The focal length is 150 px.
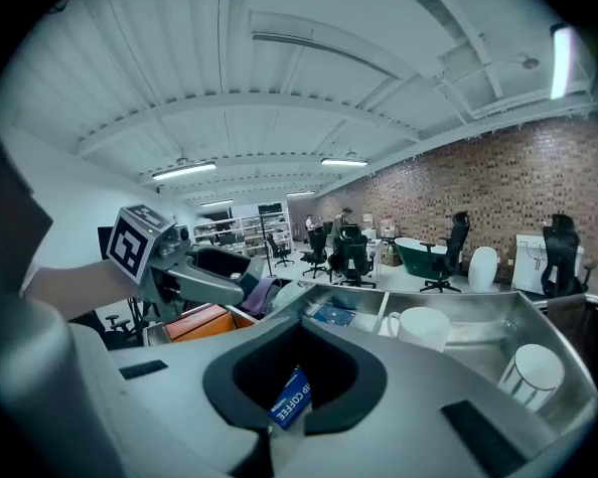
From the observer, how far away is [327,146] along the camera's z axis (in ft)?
9.764

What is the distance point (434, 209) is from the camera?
7.703 ft

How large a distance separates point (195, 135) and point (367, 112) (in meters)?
2.648

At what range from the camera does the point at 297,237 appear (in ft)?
16.894

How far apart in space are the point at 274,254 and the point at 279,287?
13.800ft

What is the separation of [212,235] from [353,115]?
15.979ft

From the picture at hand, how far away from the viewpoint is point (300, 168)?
13.172ft

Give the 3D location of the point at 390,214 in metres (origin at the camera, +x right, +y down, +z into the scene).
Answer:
(2.261, -0.618, 3.408)

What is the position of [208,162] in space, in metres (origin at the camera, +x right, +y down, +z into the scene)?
(-1.499, -1.279, 2.187)

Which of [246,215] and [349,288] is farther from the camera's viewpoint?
[246,215]

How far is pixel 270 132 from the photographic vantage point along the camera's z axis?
7.349 feet

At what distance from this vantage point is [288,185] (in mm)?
4714

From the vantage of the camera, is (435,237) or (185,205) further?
(185,205)

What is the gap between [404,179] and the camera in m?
2.850

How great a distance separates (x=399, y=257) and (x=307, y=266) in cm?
232.6

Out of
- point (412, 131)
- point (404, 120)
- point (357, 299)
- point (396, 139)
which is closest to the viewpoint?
point (357, 299)

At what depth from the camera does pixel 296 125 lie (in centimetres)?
213.9

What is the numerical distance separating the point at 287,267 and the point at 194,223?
3.342 m

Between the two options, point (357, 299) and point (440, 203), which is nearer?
point (357, 299)

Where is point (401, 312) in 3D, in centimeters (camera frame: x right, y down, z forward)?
(24.2, 17.3, 29.4)

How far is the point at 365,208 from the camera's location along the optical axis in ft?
13.576

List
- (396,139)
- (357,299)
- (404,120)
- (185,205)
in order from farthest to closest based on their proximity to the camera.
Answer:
(185,205), (396,139), (404,120), (357,299)

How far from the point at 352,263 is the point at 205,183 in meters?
4.416
